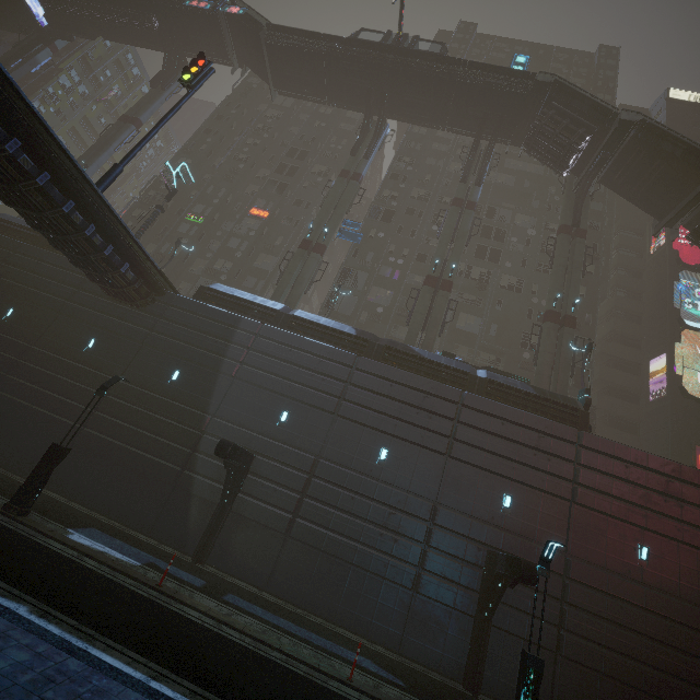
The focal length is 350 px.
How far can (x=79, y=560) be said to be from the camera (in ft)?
35.2

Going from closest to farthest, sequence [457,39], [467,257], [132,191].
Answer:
[467,257]
[457,39]
[132,191]

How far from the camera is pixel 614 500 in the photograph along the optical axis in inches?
647

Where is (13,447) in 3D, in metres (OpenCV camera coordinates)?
(-17.18, 5.00, 17.88)

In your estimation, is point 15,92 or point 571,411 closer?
point 15,92

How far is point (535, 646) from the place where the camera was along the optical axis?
14289 millimetres

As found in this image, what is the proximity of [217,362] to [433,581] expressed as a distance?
49.6ft

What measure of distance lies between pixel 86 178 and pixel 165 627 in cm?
1651

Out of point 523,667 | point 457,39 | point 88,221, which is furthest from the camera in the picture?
point 457,39

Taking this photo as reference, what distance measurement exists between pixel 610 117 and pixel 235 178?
3559 centimetres

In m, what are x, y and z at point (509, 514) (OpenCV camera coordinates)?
(7.45, 7.70, 16.38)

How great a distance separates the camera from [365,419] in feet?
59.6

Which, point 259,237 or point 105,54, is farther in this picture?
point 105,54

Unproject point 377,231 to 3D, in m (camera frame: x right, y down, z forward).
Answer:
(2.91, -12.37, 36.47)

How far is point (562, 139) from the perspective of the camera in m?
27.5

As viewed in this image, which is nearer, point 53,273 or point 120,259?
point 120,259

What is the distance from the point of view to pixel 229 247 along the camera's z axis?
1412 inches

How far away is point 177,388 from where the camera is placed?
19.2 m

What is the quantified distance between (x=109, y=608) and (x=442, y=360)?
17359 mm

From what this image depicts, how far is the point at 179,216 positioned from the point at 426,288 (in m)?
30.4

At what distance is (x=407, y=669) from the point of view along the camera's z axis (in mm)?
12930

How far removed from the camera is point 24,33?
138 feet

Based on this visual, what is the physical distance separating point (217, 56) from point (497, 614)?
2087 inches
